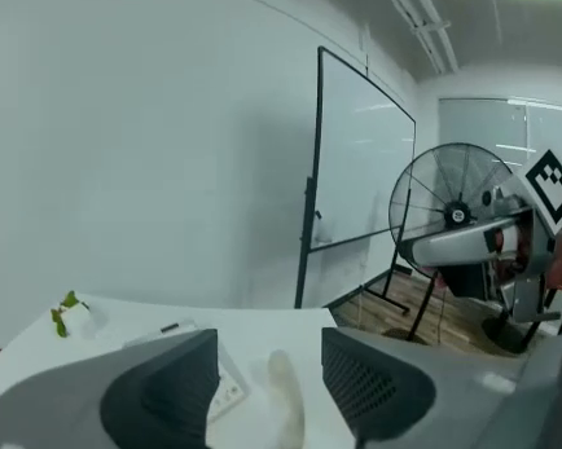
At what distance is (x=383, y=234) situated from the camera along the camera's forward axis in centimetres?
196.0

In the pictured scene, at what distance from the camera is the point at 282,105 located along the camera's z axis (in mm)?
930

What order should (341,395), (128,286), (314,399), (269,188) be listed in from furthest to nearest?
(269,188) > (128,286) > (314,399) > (341,395)

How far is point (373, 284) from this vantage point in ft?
6.576

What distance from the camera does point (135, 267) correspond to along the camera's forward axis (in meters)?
0.667

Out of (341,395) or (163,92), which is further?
(163,92)

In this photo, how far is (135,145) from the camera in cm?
58.9

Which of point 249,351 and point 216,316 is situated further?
point 216,316

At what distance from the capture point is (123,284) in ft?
2.110

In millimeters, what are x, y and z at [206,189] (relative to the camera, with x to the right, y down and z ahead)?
(-318, -153, 797)

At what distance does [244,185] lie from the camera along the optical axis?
0.902 metres

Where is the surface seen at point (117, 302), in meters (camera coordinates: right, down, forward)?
(-0.511, 0.241, 0.467)

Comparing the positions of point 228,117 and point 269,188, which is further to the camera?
point 269,188

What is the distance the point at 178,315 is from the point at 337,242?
2.506 ft

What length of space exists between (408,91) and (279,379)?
9.211ft

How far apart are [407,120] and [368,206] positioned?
797mm

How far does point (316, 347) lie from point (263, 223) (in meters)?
0.694

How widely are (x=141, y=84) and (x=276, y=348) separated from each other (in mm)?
973

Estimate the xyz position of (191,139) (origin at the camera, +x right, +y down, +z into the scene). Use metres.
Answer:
(-0.360, -0.351, 0.712)

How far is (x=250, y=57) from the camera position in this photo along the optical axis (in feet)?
2.521

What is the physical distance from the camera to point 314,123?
107.8 centimetres

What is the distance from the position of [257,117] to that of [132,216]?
2.302 feet

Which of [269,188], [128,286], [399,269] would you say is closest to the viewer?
[128,286]
